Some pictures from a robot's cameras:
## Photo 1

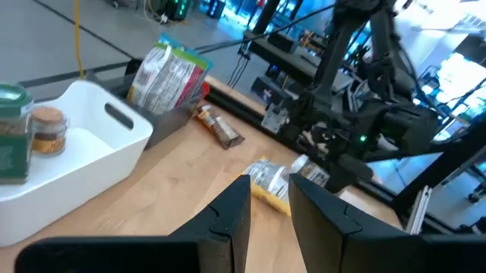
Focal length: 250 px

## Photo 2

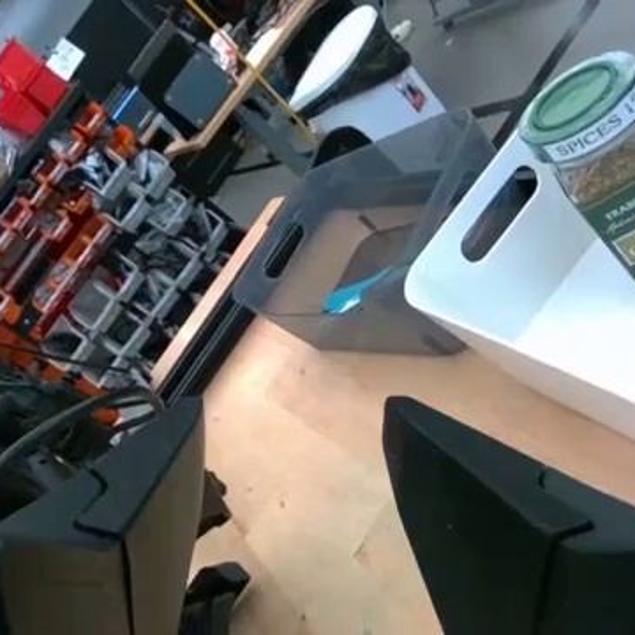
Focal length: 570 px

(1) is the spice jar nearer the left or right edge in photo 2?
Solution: right
